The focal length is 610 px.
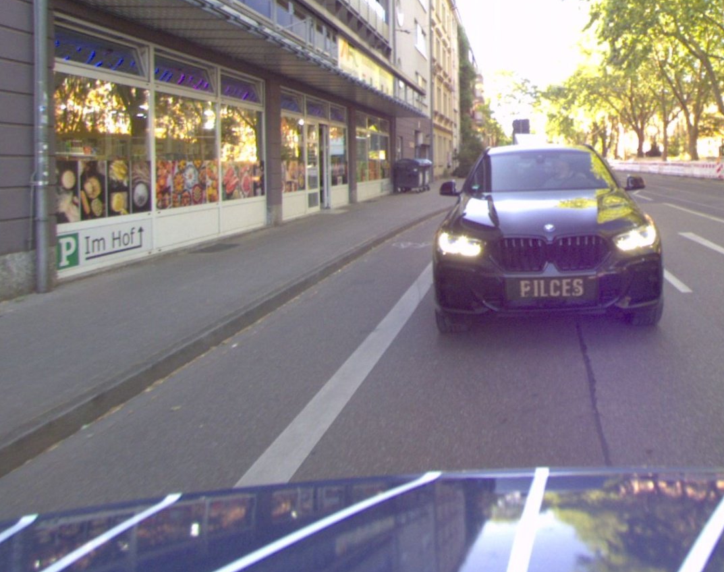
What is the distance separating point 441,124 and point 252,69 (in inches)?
1209

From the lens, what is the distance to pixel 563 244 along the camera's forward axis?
4.67 metres

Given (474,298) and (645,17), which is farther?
(645,17)

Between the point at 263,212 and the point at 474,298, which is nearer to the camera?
the point at 474,298

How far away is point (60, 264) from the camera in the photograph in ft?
26.8

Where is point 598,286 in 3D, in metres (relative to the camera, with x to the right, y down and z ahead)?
(1.80, 0.05, 4.50)

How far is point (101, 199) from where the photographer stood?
8715mm

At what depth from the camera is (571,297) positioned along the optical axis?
453 cm

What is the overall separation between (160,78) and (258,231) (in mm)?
3459

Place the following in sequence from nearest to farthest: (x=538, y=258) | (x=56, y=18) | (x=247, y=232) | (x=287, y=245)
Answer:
(x=538, y=258) < (x=56, y=18) < (x=287, y=245) < (x=247, y=232)

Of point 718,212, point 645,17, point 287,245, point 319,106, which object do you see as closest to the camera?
point 287,245

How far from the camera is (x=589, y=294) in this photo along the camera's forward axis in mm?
4530

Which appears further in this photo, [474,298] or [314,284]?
[314,284]

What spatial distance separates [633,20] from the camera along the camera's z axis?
1249 inches

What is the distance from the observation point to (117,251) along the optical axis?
910 cm

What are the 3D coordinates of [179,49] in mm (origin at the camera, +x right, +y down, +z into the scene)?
(-2561, -3515, 9778)

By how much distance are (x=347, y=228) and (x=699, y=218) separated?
27.6 feet

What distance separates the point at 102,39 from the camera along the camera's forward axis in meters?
8.30

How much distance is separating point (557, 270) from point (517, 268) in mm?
386

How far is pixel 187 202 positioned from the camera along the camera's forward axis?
1067 centimetres

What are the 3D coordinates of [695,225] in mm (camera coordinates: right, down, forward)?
(7419, -1142, 12398)

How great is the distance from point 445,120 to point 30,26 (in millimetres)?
38258

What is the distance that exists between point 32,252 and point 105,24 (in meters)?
2.85
